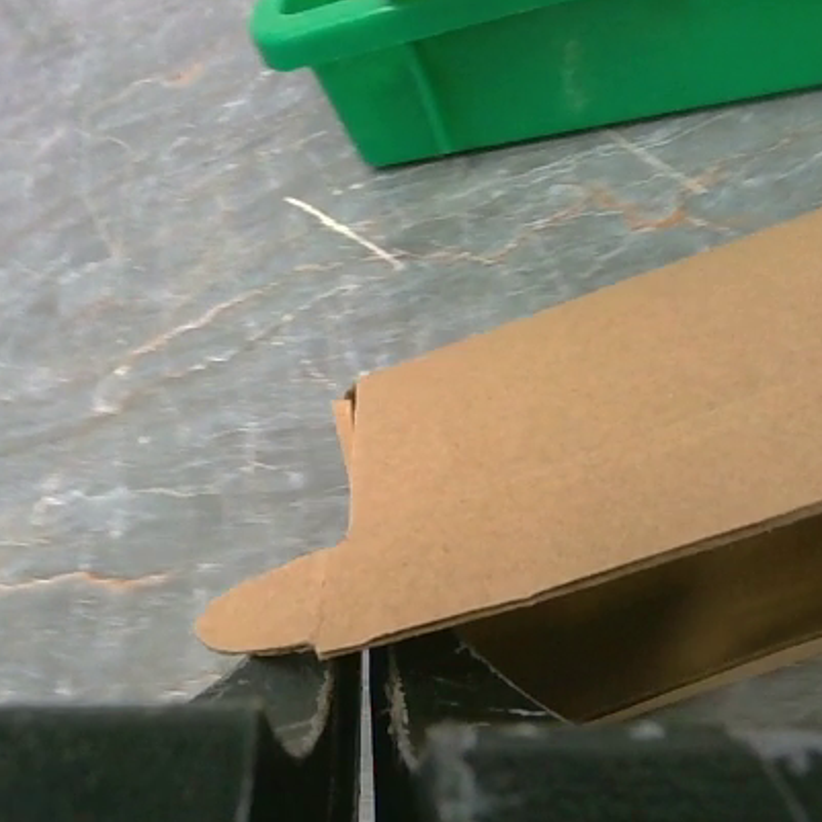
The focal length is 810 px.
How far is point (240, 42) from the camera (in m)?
0.376
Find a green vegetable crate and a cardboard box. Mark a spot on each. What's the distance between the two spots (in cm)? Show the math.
Green vegetable crate: pixel (480, 60), depth ≈ 23.0 cm
Cardboard box: pixel (734, 464), depth ≈ 9.5 cm
Offset in the image plane ≈ 11.8 cm
Depth offset = 23.0 − 9.5 = 13.5 cm
Total distance = √(offset in the image plane² + depth offset²) = √(11.8² + 13.5²) = 17.9 cm
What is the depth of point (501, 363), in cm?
15.8
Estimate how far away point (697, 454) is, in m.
0.100
